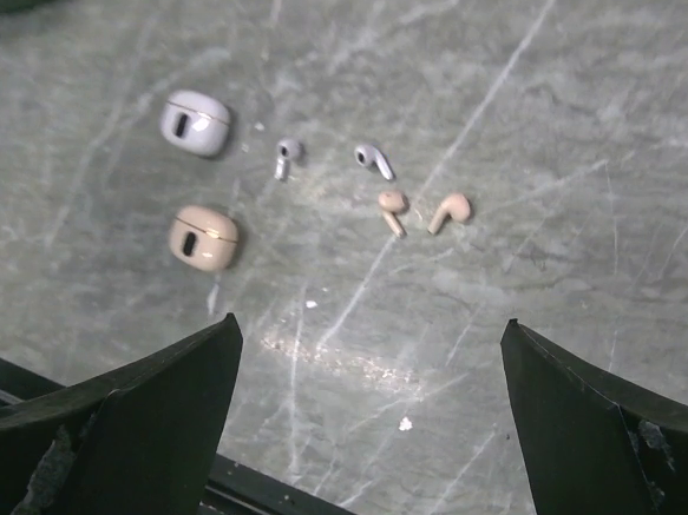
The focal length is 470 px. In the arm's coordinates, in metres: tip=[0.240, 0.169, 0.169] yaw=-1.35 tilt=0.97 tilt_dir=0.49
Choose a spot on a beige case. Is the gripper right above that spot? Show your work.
Beige case: at (203, 238)
Where the gripper would land: (468, 313)
Offset right in the image ≈ -0.189 m
Offset up in the image ≈ 0.052 m
Image right, in the arm's axes = (cos(yaw), sin(yaw)) = (cos(-1.35), sin(-1.35)) = (0.219, -0.976)
Image up, in the arm's axes = (-sin(yaw), cos(yaw)) = (0.976, 0.219)
Move = offset right * image right + offset up * image up = -0.189 * (0.219, -0.976) + 0.052 * (0.976, 0.219) = (0.009, 0.196) m
Target = tip + move = (0.240, 0.169) + (0.009, 0.196) = (0.249, 0.365) m
Length of the move = sqrt(0.009^2 + 0.196^2) = 0.196 m
Lined up (within 0.02 m)? 0.196 >= 0.02, so no
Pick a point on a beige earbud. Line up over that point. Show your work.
Beige earbud: at (454, 206)
Where the gripper would land: (468, 313)
Offset right in the image ≈ -0.005 m
Offset up in the image ≈ 0.067 m
Image right, in the arm's axes = (cos(yaw), sin(yaw)) = (cos(-1.35), sin(-1.35)) = (0.219, -0.976)
Image up, in the arm's axes = (-sin(yaw), cos(yaw)) = (0.976, 0.219)
Move = offset right * image right + offset up * image up = -0.005 * (0.219, -0.976) + 0.067 * (0.976, 0.219) = (0.064, 0.020) m
Target = tip + move = (0.240, 0.169) + (0.064, 0.020) = (0.304, 0.189) m
Length of the move = sqrt(0.064^2 + 0.020^2) = 0.067 m
Lined up before the move (within 0.02 m)? 0.067 >= 0.02, so no
